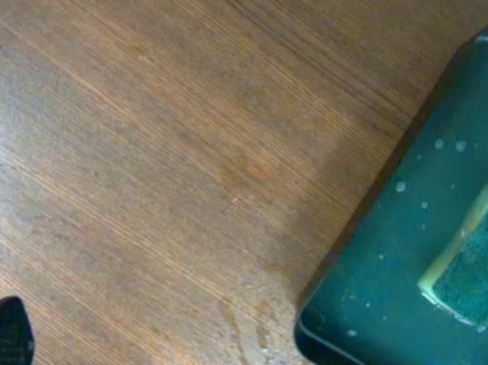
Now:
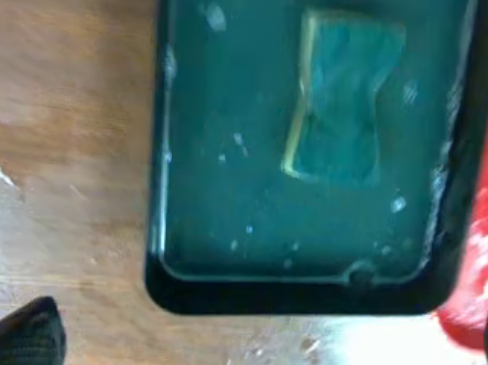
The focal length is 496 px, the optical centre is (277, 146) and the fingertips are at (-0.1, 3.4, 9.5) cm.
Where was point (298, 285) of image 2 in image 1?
out of view
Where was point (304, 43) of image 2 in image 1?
[479, 204]
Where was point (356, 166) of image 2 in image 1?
[478, 310]
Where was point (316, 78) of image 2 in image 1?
[480, 233]
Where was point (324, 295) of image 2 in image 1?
out of view
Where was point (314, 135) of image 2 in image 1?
[458, 271]
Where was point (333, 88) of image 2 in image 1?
[487, 246]
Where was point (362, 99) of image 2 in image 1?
out of view
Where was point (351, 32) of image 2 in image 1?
out of view
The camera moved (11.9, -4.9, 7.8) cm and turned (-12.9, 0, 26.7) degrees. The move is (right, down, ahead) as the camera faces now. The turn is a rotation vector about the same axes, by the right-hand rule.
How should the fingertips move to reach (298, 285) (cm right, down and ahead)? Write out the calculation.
Match in image 1: out of view, so can't triangulate
Depth ≈ 31.9 cm
Right of the camera = (x - centre x) × depth / focal length = (298 - 277) × 31.9 / 496 = 1.4 cm
Down from the camera = (y - centre y) × depth / focal length = (285 - 146) × 31.9 / 496 = 8.9 cm
From the fingertips = (right, down, depth) - fingertips = (1.4, 8.9, 31.9) - (-0.1, 3.4, 9.5) = (1.5, 5.5, 22.4) cm
Would closing now pinch that exact spot? no
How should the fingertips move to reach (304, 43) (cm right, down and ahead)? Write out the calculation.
Match in image 1: (479, 204)
Lens distortion: small
With the camera's turn undone = (479, 204) rotated by (12.9, 0, -26.7) degrees = (462, -3)
Parallax in x = 462 - 304 = 158 px
Pixels from centre = 462 - 277 = 185 px
Depth = (focal length × move right - pixels from centre × move ahead) / parallax = (496 × 11.9 - 185 × 7.8) / 158 = (5902.4 - 1443) / 158 = 4459.4 / 158 = 28.2 cm
Right of the camera = (x - centre x) × depth / focal length = (304 - 277) × 28.2 / 496 = 1.5 cm
Down from the camera = (y - centre y) × depth / focal length = (43 - 146) × 28.2 / 496 = -5.9 cm
From the fingertips = (right, down, depth) - fingertips = (1.5, -5.9, 28.2) - (-0.1, 3.4, 9.5) = (1.6, -9.3, 18.7) cm
Would closing now pinch that exact spot? no
